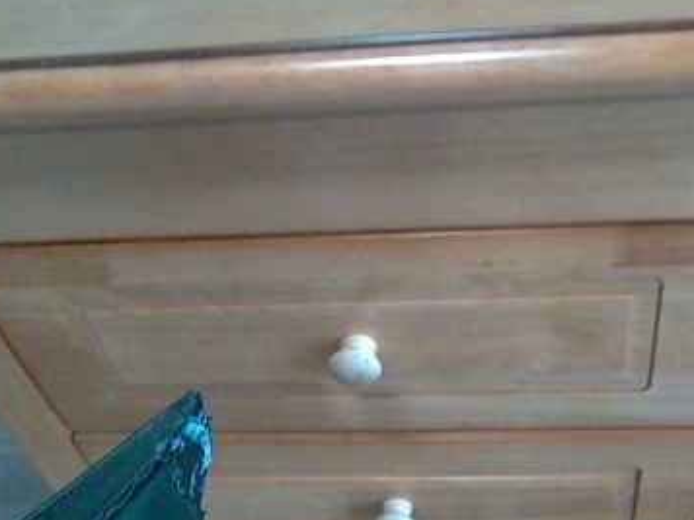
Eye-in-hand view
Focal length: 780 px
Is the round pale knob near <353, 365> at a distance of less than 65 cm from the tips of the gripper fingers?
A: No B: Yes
B
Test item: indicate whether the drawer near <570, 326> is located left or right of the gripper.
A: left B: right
B
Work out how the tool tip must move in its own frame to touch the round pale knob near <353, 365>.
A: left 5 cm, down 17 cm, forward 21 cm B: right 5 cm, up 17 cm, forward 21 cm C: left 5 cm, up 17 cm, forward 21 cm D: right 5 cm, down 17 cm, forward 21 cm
A
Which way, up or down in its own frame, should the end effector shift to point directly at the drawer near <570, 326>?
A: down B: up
A
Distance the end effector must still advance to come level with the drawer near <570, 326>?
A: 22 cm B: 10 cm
A
